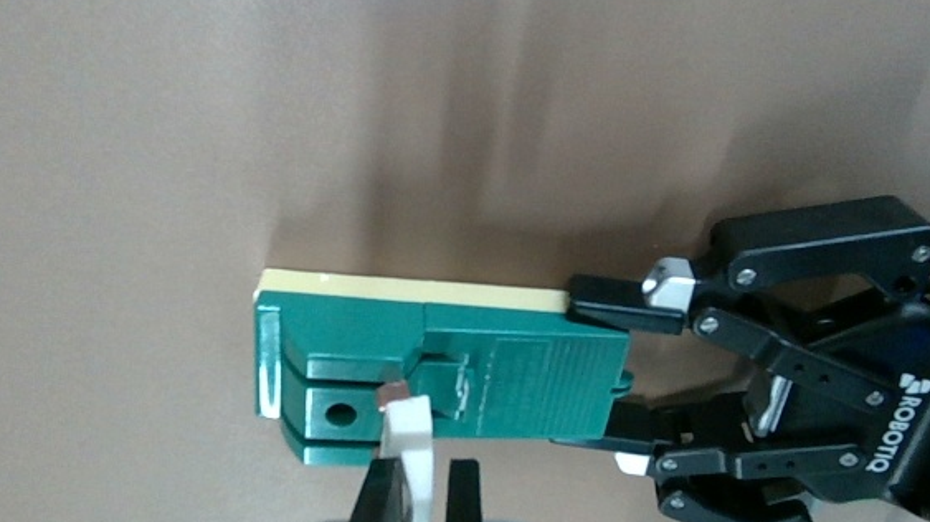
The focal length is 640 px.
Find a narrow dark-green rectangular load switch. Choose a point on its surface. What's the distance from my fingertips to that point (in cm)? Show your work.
Where the fingertips would meet: at (426, 504), depth ≈ 16.4 cm
Narrow dark-green rectangular load switch: at (506, 367), depth ≈ 20.1 cm
Ahead = object depth - fingertip depth = 20.1 - 16.4 = 3.7 cm
Right of the fingertips ≈ 2.3 cm
Down from the fingertips ≈ -3.0 cm
Total distance = sqrt(ahead^2 + right^2 + down^2) = sqrt(3.7^2 + 2.3^2 + (-3.0)^2) = 5.3 cm
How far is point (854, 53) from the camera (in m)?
0.191
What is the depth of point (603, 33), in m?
0.183
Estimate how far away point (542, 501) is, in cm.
26.8
